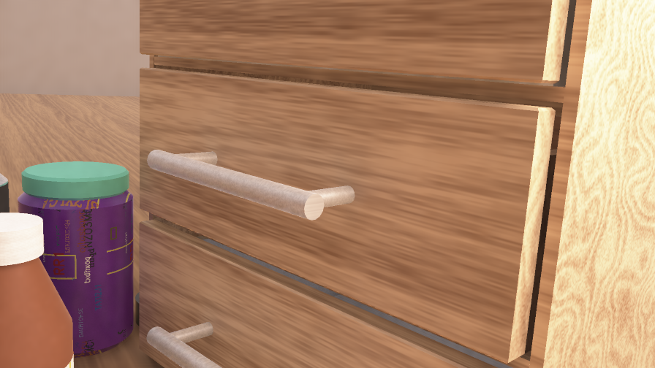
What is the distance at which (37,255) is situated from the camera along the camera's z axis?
0.248 metres

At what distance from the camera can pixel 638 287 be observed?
0.293 metres

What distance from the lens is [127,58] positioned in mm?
2808

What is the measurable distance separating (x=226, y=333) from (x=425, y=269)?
15.4cm

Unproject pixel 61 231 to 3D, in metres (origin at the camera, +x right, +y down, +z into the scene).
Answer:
(-0.175, 0.032, 0.418)

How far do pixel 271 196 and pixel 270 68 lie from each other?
0.094 metres

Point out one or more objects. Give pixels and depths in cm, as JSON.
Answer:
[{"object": "jar", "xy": [86, 246], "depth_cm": 42.5}]

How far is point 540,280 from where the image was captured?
23.2 centimetres

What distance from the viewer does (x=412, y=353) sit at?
264 millimetres

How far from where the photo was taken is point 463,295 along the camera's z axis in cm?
24.3

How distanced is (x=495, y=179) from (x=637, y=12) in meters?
0.084

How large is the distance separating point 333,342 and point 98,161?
3.325 ft

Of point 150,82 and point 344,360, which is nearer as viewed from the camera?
point 344,360

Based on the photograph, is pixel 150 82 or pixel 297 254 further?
pixel 150 82

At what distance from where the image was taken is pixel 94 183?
42.3 cm

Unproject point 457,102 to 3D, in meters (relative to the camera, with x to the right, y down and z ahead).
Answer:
(0.049, -0.030, 0.237)

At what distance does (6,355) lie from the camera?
9.24 inches
